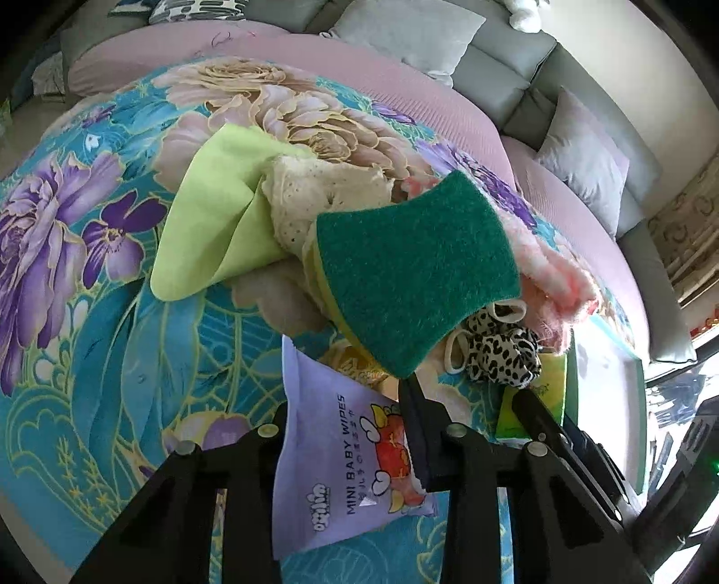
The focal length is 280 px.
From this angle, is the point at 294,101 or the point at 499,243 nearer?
the point at 499,243

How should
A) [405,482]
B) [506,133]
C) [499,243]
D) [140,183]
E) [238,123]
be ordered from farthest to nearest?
[506,133], [238,123], [140,183], [499,243], [405,482]

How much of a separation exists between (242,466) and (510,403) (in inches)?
6.46

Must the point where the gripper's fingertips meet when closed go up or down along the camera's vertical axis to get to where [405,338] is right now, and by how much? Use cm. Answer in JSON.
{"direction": "up", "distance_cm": 2.4}

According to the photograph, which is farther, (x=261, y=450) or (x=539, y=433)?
(x=539, y=433)

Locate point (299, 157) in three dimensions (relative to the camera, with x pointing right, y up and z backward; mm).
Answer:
(-38, 98, -157)

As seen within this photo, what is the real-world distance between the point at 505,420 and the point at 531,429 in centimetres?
2.5

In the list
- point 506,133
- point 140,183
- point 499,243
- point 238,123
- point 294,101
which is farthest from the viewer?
point 506,133

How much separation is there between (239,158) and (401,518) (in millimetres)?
215

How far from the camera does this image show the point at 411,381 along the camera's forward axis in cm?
10.9

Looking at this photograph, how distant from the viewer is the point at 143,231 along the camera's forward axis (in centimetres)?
12.5

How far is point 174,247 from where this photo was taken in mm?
110

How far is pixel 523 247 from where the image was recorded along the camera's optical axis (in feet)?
0.460

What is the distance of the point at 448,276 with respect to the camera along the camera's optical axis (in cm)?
10.7

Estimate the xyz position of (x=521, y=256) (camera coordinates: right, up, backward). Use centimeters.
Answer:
(9.5, 3.1, -13.9)

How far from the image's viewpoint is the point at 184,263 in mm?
114

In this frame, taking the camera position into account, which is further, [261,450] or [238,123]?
[238,123]

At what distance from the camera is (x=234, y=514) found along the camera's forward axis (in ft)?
0.151

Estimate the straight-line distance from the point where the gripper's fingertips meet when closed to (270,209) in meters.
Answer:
0.100

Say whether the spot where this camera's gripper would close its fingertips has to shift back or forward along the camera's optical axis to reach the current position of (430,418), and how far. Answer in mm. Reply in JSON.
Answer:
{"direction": "back", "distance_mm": 42}

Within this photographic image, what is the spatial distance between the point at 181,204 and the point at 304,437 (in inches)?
4.54

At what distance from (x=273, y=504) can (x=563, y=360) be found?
0.181m

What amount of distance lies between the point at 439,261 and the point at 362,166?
15.3 cm

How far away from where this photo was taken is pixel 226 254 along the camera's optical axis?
0.117m

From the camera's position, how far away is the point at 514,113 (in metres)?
0.659

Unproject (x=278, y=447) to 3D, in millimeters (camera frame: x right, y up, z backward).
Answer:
(-25, -43, -76)

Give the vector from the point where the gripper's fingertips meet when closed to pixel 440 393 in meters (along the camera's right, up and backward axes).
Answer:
(0.050, -0.017, -0.027)
